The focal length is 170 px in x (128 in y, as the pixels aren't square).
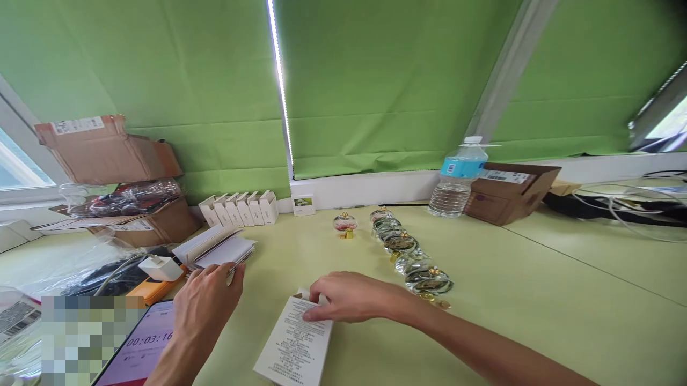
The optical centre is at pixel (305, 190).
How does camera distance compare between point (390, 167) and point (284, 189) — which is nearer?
point (284, 189)

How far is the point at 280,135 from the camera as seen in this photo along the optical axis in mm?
511

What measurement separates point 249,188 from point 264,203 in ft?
0.33

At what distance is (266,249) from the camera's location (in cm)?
44.4

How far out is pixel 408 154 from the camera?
2.205 ft

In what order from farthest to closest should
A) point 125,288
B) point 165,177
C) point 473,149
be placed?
point 165,177
point 473,149
point 125,288

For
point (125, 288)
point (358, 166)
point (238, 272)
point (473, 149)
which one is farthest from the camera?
point (358, 166)

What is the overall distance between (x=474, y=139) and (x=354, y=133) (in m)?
0.34

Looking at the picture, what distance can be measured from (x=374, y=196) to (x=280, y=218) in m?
0.37

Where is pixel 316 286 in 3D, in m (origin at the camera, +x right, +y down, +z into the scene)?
(0.017, 0.192, 0.252)

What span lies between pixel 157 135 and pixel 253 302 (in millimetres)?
664

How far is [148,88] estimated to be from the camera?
472 millimetres

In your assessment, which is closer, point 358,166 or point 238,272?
point 238,272

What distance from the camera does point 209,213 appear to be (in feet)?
1.72

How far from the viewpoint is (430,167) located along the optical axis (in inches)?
27.56

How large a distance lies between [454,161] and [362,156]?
0.28 m

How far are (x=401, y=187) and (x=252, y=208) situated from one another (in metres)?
0.55

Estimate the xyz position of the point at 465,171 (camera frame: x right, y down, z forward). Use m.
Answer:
(0.431, -0.064, 0.451)

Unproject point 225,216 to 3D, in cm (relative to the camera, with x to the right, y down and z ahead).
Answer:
(-25.6, 11.6, 54.1)

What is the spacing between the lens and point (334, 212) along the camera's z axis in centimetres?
62.1

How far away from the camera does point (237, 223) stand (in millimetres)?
558

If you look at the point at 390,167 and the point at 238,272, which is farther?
the point at 390,167

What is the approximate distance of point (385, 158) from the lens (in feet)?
2.20
